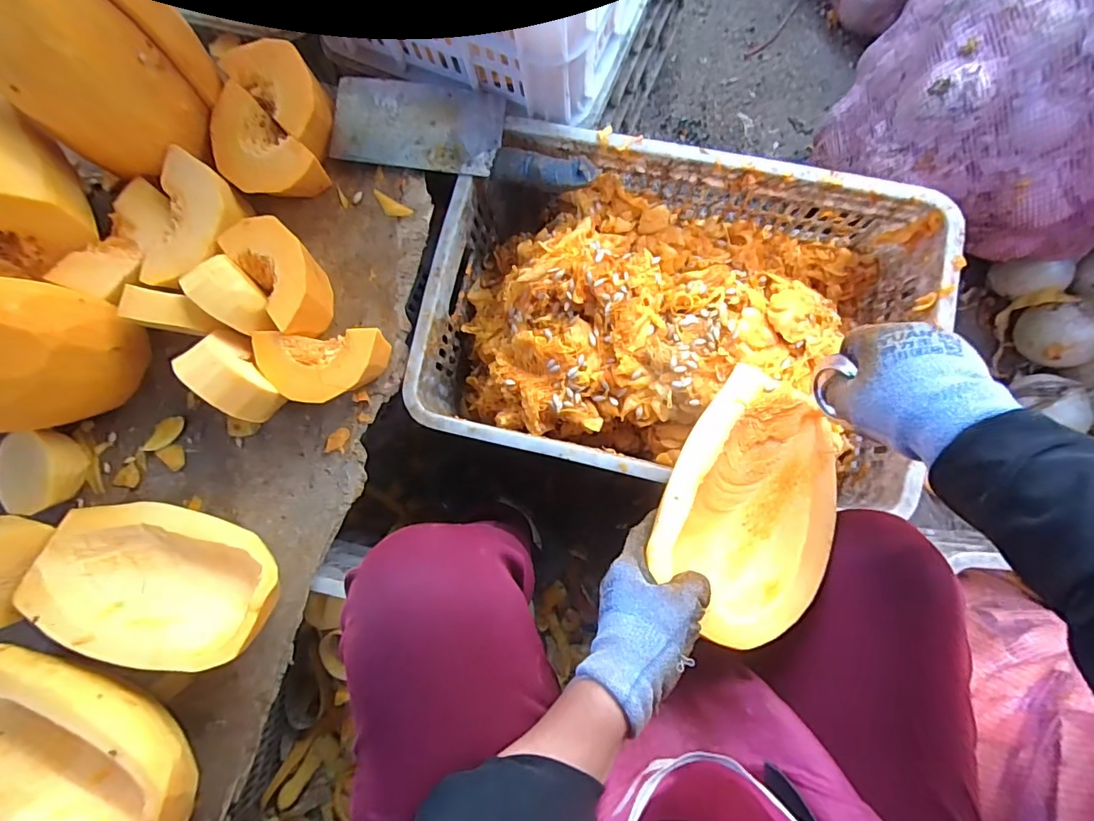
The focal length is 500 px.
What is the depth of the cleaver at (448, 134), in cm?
54.6
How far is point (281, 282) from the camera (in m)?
0.49
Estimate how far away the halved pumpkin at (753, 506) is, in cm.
45.5
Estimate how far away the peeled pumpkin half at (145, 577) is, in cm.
50.2
